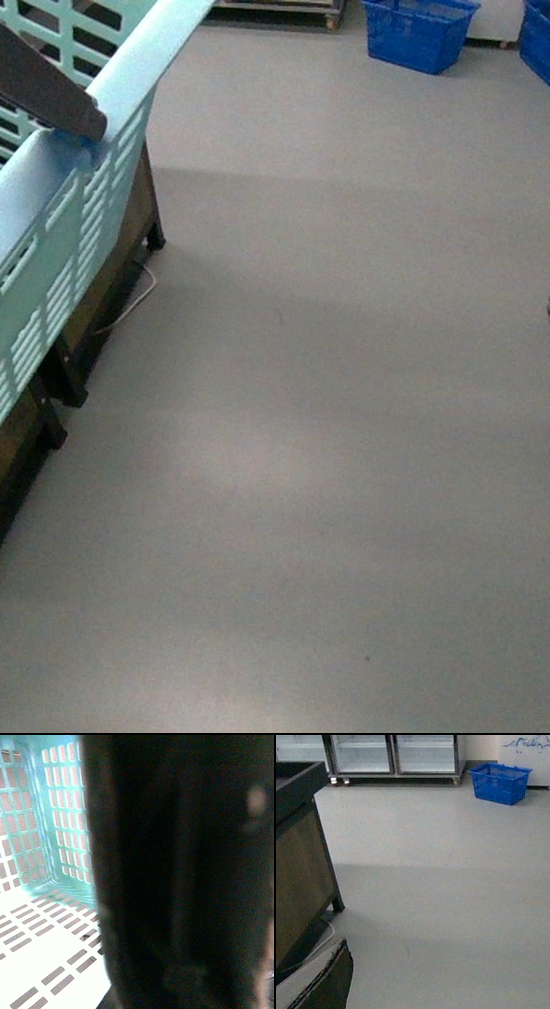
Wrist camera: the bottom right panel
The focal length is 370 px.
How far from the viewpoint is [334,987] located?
0.303 ft

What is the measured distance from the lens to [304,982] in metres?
0.085

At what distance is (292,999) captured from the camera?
0.262 ft

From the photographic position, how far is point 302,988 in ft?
0.271
